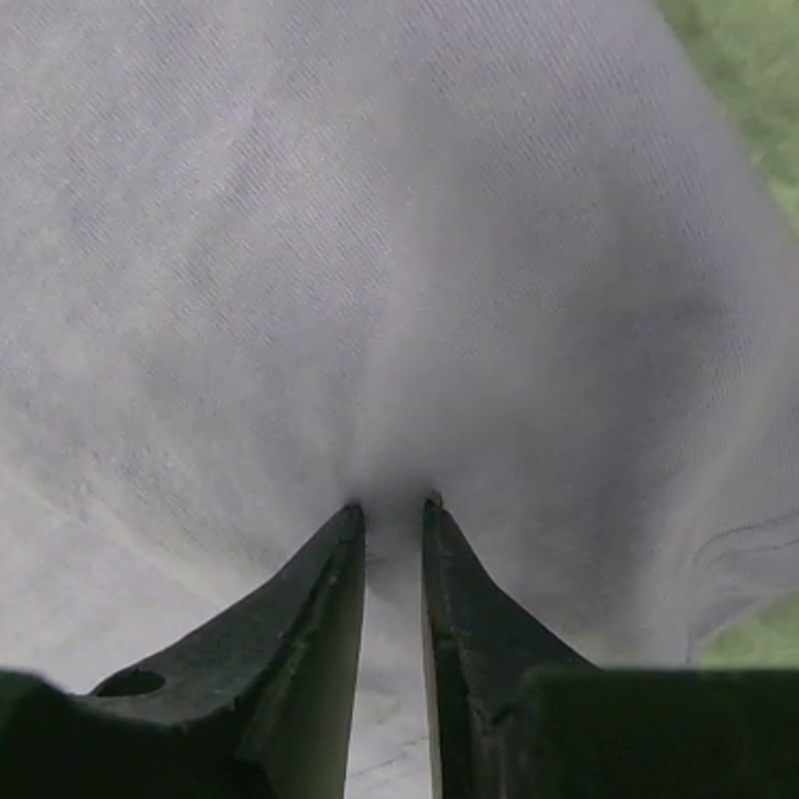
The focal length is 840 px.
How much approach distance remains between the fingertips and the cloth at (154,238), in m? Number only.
0.014

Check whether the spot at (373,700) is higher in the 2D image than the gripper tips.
no

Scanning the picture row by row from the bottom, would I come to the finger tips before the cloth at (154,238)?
yes

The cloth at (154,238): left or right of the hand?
left

